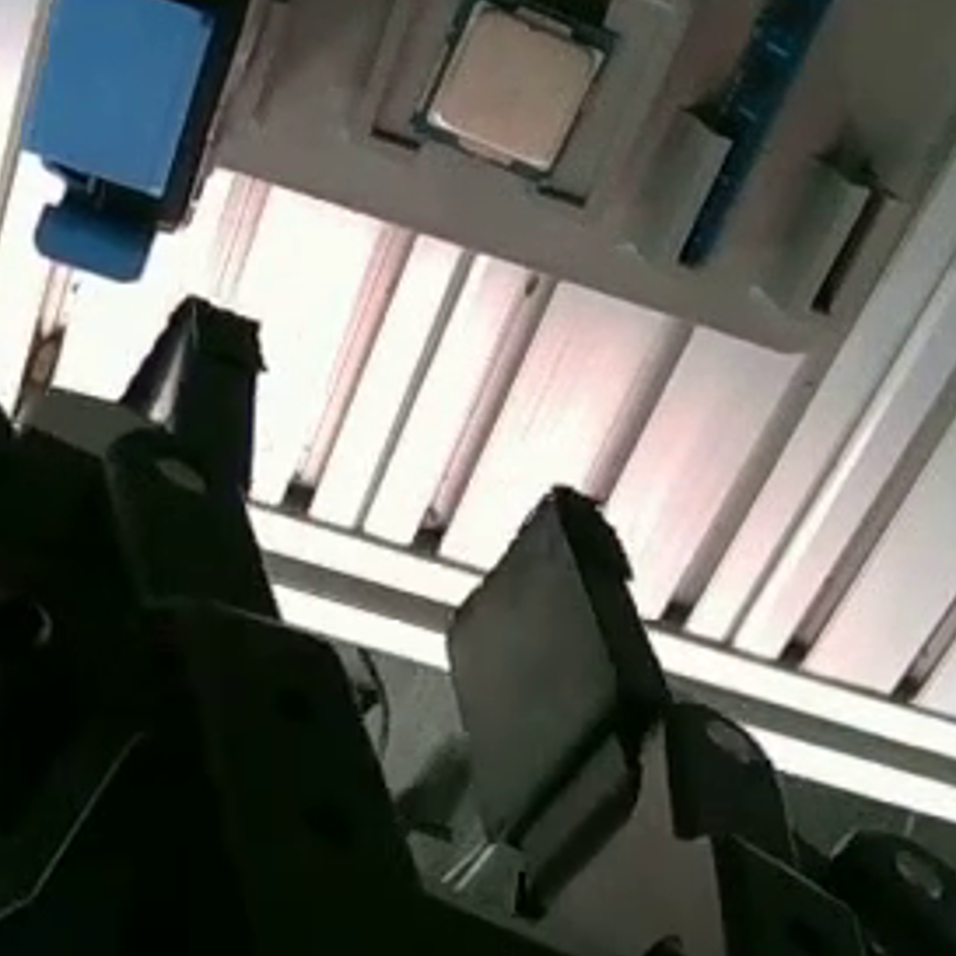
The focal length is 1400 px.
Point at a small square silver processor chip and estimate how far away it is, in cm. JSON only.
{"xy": [516, 82], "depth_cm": 32.2}
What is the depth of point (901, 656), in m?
0.424
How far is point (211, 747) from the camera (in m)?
0.082
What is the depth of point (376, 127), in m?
0.333
